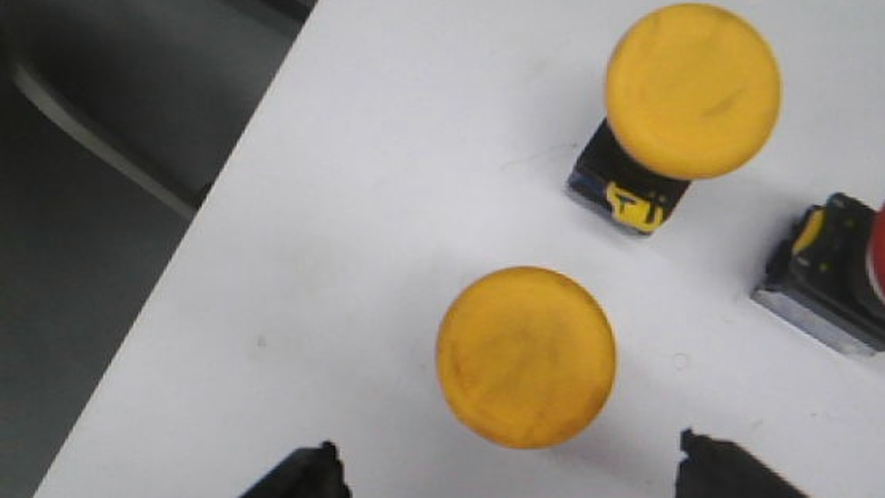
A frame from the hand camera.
How far should the jaws open to grab the yellow button at (525, 338), in cm? Answer in JSON.
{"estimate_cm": 3.7}
